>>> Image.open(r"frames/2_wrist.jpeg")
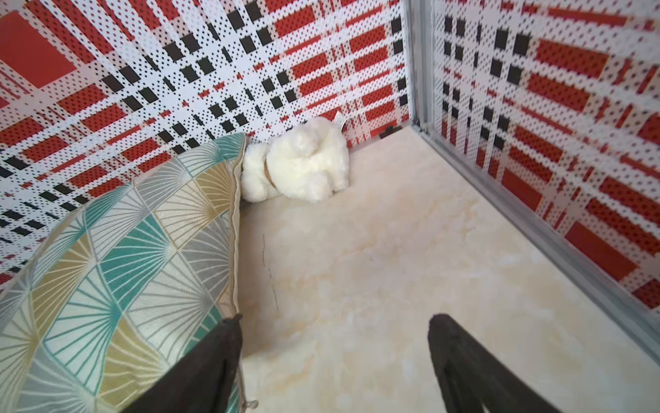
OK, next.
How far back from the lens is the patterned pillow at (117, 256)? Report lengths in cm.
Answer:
25.9 cm
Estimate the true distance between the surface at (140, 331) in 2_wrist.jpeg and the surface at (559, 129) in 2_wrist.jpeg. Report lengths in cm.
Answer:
48.8 cm
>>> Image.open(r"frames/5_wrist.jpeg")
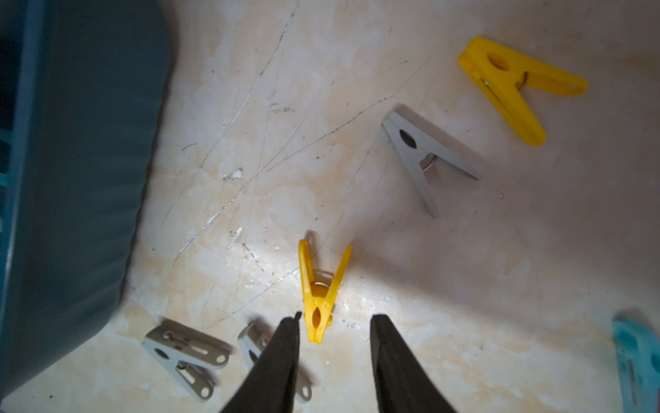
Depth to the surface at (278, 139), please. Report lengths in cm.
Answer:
13.6 cm
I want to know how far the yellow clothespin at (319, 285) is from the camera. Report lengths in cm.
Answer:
13.6 cm
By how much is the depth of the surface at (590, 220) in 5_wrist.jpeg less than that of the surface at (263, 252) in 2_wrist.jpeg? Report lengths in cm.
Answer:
29.7 cm
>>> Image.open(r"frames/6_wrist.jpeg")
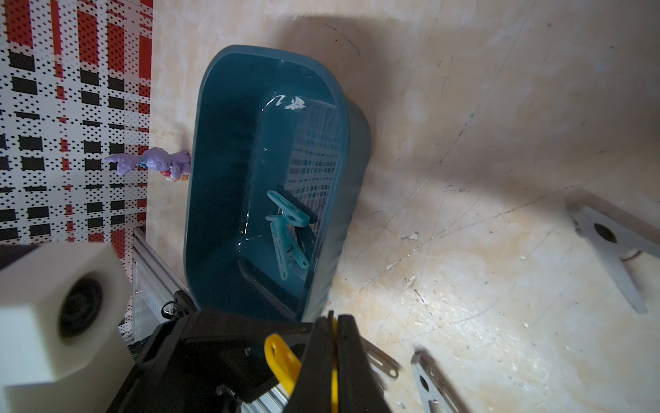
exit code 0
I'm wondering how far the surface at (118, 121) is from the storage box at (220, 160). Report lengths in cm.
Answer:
35.6 cm
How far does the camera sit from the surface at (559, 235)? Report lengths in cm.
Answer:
13.6 cm
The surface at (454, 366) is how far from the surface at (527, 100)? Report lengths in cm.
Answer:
17.9 cm
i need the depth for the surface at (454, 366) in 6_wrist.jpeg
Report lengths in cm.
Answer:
17.6 cm
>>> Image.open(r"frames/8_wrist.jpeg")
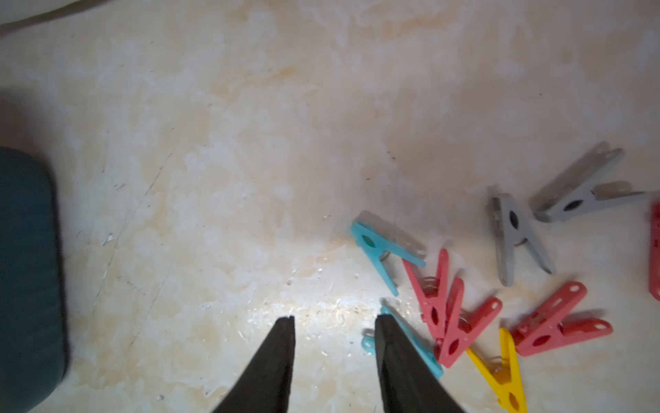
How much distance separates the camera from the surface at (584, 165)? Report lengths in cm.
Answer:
15.2 cm
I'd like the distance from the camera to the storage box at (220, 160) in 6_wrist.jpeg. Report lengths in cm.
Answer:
24.4 cm
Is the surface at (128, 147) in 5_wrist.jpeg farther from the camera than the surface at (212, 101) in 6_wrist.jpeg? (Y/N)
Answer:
N
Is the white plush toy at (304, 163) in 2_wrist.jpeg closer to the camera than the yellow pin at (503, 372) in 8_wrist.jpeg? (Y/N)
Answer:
N
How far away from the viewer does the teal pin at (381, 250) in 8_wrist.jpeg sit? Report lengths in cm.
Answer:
16.3 cm
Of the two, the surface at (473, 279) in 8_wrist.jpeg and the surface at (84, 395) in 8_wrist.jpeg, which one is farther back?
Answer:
the surface at (84, 395) in 8_wrist.jpeg
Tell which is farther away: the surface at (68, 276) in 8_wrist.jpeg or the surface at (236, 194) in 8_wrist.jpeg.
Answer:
the surface at (68, 276) in 8_wrist.jpeg
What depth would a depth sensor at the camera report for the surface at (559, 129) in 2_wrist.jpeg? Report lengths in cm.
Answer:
26.8 cm
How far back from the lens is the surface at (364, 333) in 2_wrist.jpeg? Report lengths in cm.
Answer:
28.7 cm
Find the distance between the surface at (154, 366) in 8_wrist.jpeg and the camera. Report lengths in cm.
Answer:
20.9 cm
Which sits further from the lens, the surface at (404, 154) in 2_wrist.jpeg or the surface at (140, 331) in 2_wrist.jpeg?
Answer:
the surface at (404, 154) in 2_wrist.jpeg
